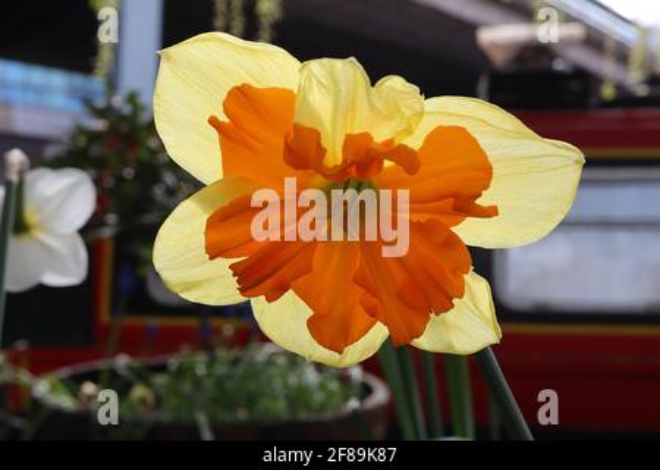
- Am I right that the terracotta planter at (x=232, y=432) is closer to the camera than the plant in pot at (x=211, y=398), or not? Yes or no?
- yes
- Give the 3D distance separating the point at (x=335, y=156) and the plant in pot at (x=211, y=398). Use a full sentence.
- The estimated distance from the plant in pot at (x=211, y=398) to the point at (x=335, y=156) is 128 cm.
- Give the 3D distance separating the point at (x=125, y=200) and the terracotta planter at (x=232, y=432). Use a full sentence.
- The 3D distance between the point at (x=125, y=200) and the terracotta planter at (x=232, y=432) comes to 41 cm.
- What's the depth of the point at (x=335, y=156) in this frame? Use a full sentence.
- In camera coordinates, the point at (x=335, y=156) has a depth of 95 cm.
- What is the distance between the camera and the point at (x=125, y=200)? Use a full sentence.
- The point at (x=125, y=200) is at a depth of 190 cm.
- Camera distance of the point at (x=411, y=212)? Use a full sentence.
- The range from the camera to the point at (x=411, y=212) is 94 cm.
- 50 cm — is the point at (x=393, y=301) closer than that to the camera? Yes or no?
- no
